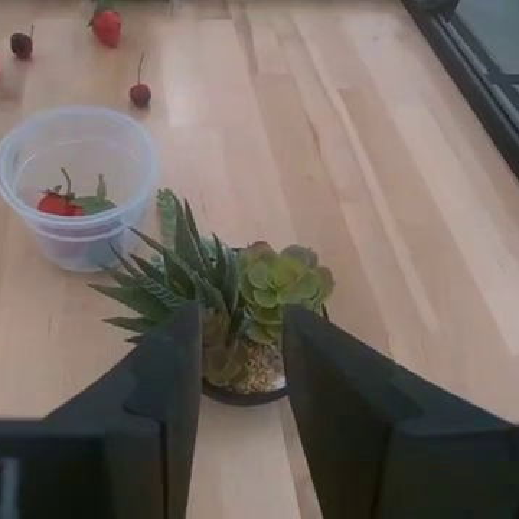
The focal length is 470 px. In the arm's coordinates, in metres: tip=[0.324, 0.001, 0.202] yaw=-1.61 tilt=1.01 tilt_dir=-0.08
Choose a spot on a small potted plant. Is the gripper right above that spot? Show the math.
Small potted plant: at (244, 281)
Where the gripper would land: (188, 502)
Offset right in the picture ≈ 0.026 m
Offset up in the picture ≈ 0.104 m
Picture right, in the arm's axes = (cos(yaw), sin(yaw)) = (cos(-1.61), sin(-1.61)) = (-0.039, -0.999)
Picture up, in the arm's axes = (-sin(yaw), cos(yaw)) = (0.999, -0.039)
Move = offset right × picture right + offset up × picture up = 0.026 × (-0.039, -0.999) + 0.104 × (0.999, -0.039) = (0.103, -0.030) m
Goal = tip + move = (0.324, 0.001) + (0.103, -0.030) = (0.427, -0.029) m
Length of the move = √(0.103² + (-0.030)²) = 0.107 m
Lined up (within 0.02 m)? 0.107 ≥ 0.02, so no
